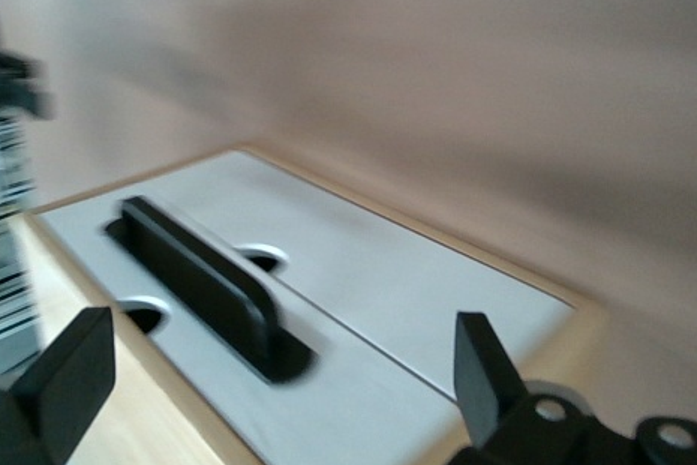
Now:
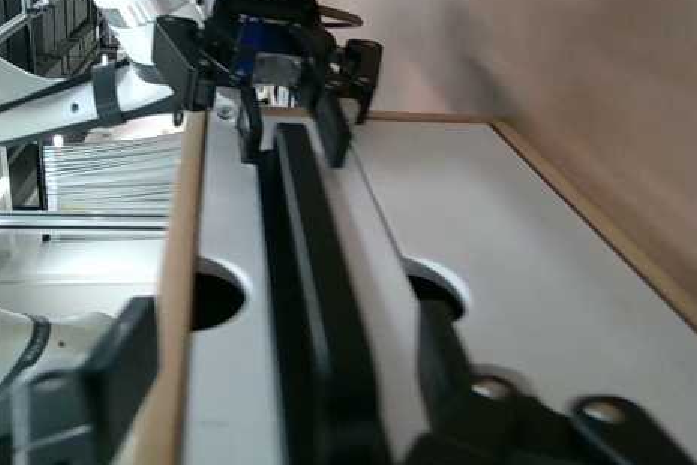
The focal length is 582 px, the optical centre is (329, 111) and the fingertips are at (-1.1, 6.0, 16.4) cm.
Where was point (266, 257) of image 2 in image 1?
[159, 283]
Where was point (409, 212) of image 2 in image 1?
[220, 225]
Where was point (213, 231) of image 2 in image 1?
[115, 284]
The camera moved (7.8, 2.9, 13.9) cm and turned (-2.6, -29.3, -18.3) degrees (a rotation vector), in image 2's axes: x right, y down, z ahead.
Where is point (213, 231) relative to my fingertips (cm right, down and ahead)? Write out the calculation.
Same point in image 1: (115, 284)
Lens distortion: small
With the camera's turn undone = (115, 284) rotated by (2.6, 29.3, 18.3) degrees = (382, 221)
Parallax in x = 382 - 213 = 169 px
Pixels from centre = 382 - 329 = 53 px
Depth = (focal length * move right - pixels from centre * move ahead) / parallax = (582 * 7.8 - 53 * 13.9) / 169 = (4539.6 - 736.7) / 169 = 3802.9 / 169 = 22.5 cm
Right of the camera = (x - centre x) * depth / focal length = (213 - 329) * 22.5 / 582 = -4.5 cm
Down from the camera = (y - centre y) * depth / focal length = (231 - 111) * 22.5 / 582 = 4.6 cm
From the fingertips = (right, down, depth) - fingertips = (-4.5, 4.6, 22.5) - (-1.1, 6.0, 16.4) = (-3.4, -1.4, 6.1) cm
Between the fingers? no
